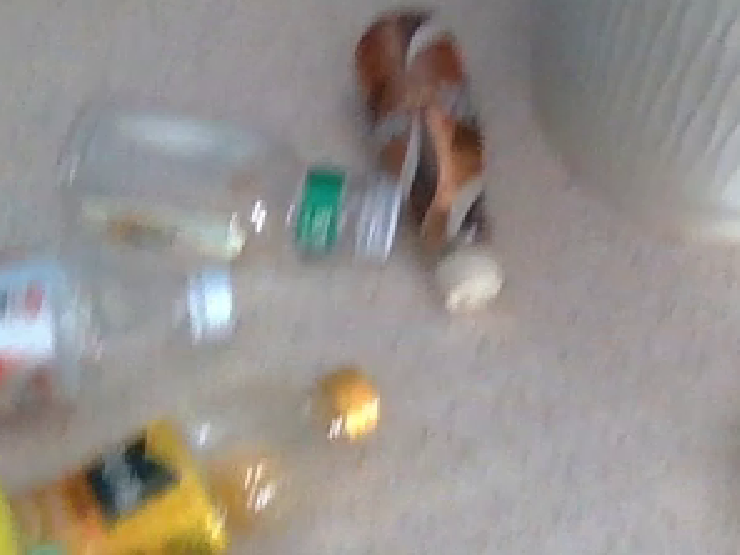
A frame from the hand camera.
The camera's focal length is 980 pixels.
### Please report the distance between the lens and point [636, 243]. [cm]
Approx. 53.0 centimeters

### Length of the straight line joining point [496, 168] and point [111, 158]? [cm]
Approx. 21.0 centimeters

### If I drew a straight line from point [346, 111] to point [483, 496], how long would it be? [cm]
Approx. 24.1 centimeters

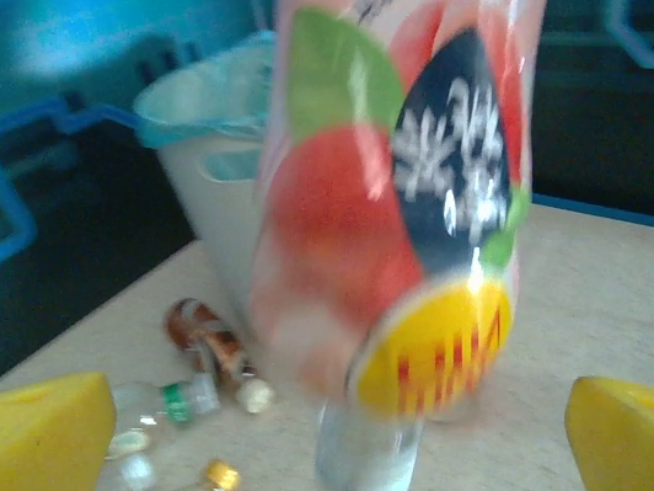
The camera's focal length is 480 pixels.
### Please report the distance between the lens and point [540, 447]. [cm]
Approx. 42.9 centimeters

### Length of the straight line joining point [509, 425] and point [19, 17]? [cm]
Approx. 68.4 centimeters

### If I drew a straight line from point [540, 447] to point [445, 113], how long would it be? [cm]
Approx. 43.0 centimeters

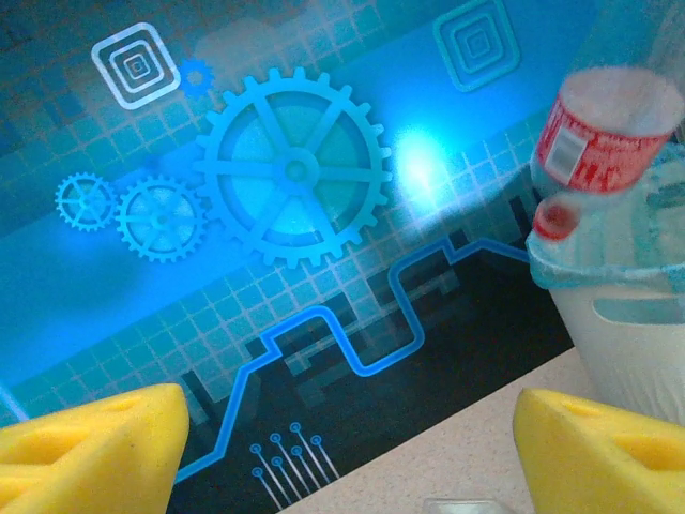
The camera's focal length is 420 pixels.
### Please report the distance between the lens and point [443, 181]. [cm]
Approx. 64.8 centimeters

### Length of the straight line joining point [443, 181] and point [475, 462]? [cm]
Approx. 42.4 centimeters

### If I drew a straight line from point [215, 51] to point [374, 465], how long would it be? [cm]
Approx. 68.7 centimeters

